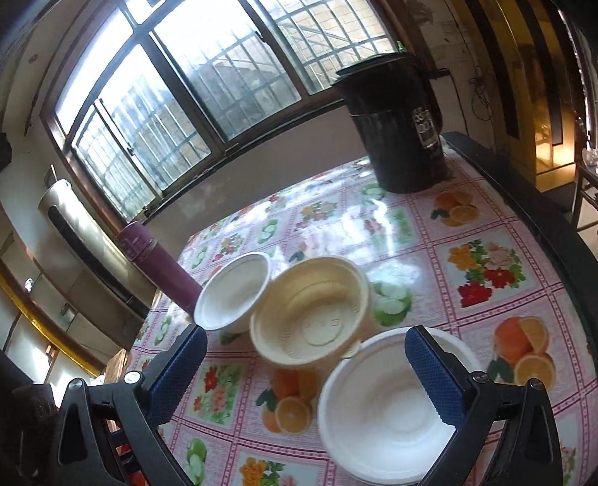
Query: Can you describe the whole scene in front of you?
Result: I see a table covered with a patterned cloth, with three bowls, a purple bottle-like container and a tall black container on it. Behind the table is a wide window with bars outside, letting in bright daylight. My two gripper fingers with dark blue pads reach in from the bottom of the view.
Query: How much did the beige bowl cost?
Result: I can't tell what the beige bowl cost from a photo.
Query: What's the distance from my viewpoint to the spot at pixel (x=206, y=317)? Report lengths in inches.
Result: 13.5
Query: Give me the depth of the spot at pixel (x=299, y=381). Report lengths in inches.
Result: 9.3
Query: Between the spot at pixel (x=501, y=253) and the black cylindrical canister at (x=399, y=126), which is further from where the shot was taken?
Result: black cylindrical canister at (x=399, y=126)
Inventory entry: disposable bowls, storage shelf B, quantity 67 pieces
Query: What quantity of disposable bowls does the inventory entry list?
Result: The entry lists 67 pieces.
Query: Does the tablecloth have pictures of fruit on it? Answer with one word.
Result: Yes
